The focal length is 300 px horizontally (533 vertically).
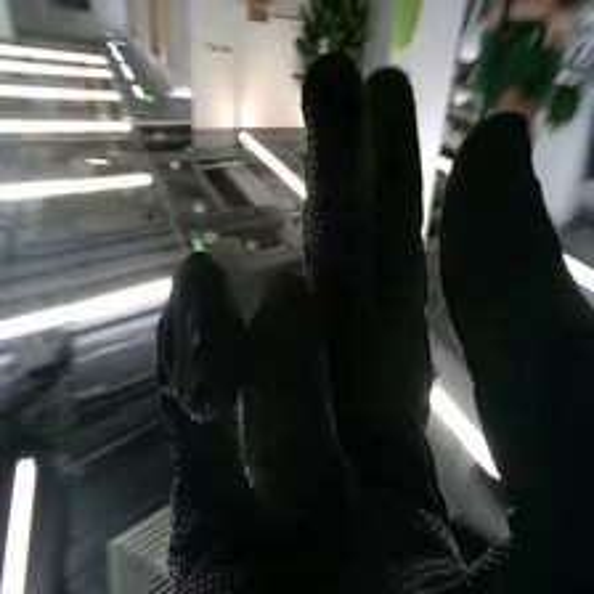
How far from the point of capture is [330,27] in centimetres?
239.5

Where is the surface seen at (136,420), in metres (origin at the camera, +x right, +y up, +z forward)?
(-1.394, -0.600, 2.546)

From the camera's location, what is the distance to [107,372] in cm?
274.4

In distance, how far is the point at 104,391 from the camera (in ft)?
8.681

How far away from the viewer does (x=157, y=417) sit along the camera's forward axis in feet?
8.464

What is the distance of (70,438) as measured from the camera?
2.397 metres

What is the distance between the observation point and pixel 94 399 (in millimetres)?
2597

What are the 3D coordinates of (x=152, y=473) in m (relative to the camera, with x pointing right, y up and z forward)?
(-1.155, -0.784, 2.335)

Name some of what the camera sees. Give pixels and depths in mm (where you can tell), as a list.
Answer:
- leafy green plant (335,27): 2379 mm
- pale wall (237,80)

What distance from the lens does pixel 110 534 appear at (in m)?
2.084

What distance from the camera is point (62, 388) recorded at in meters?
2.606
